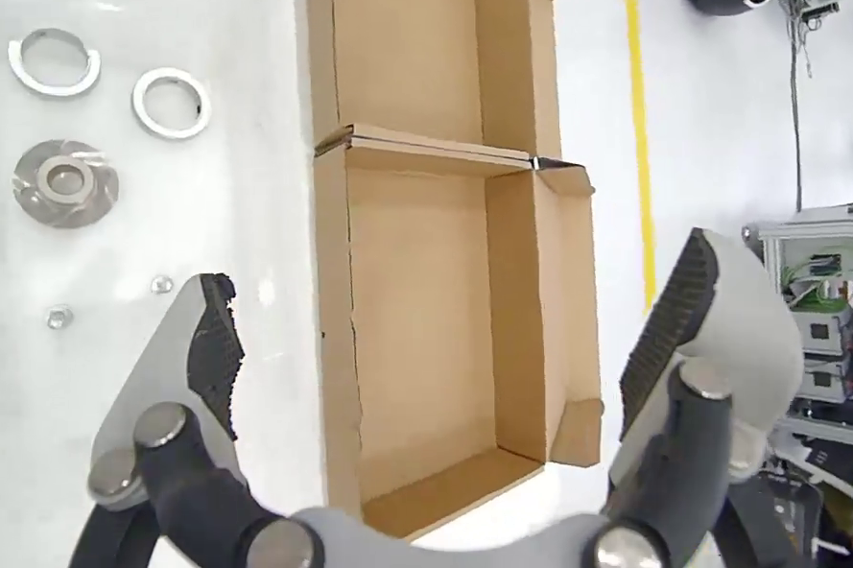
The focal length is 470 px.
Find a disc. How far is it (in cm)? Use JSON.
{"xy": [68, 184], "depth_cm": 28.7}
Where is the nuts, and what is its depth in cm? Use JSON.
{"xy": [59, 316], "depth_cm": 28.9}
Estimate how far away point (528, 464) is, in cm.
47.7
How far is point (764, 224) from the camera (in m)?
2.75
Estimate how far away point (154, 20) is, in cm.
32.6
